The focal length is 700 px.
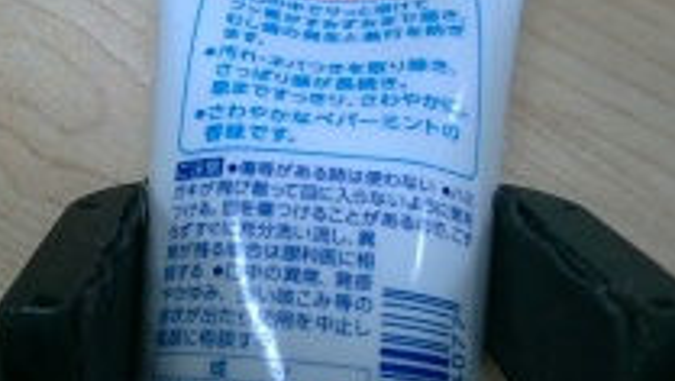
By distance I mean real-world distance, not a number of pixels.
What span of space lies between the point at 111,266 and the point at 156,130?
2.0 centimetres

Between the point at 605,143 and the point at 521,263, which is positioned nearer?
the point at 521,263

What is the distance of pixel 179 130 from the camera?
0.082m

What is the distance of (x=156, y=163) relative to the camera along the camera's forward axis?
8.3cm

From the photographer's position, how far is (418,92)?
8.8cm

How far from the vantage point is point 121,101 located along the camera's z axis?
0.116 meters

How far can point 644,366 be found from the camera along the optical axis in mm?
68

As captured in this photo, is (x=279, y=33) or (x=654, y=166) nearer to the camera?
(x=279, y=33)

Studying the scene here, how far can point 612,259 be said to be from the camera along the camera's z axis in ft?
0.251

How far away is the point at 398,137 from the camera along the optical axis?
90mm

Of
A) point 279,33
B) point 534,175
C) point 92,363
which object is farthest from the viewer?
point 534,175

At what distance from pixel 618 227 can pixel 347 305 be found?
0.053m

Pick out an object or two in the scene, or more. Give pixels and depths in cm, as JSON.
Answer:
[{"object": "white toothpaste tube", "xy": [324, 208], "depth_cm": 8.9}]

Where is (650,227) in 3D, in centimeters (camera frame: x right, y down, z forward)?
(4.9, 0.6, 11.6)

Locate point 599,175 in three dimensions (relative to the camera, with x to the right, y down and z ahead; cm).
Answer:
(4.1, -0.2, 11.7)

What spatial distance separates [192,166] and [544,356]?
45 millimetres

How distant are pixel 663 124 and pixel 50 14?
0.105m

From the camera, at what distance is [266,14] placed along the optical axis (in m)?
0.090
